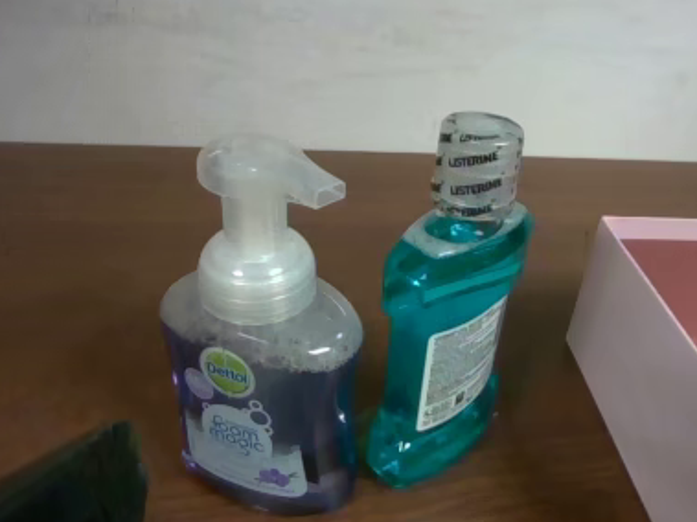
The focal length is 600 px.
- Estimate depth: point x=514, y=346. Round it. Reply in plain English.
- Close to 37 cm.
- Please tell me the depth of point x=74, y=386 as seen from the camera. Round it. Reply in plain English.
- Maybe 34 cm.
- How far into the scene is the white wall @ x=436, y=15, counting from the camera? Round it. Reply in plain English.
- That's 56 cm.
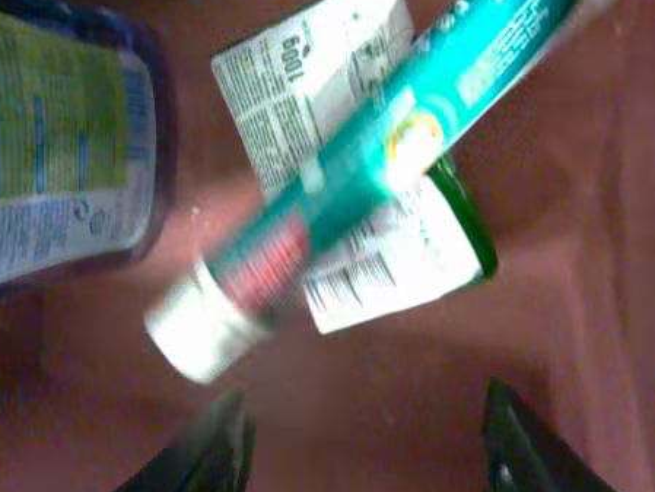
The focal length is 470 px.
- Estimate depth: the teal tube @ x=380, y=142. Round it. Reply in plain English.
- Close to 11 cm.
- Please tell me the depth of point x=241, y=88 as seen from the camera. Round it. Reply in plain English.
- Maybe 13 cm.
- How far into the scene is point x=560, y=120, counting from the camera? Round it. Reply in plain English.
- That's 14 cm.
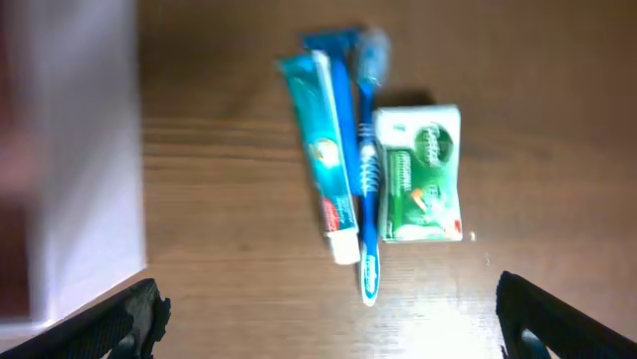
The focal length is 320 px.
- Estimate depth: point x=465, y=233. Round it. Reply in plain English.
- Close to 24 cm.
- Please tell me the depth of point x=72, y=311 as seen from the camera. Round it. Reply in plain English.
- Maybe 22 cm.
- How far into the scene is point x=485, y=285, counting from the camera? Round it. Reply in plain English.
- That's 24 cm.
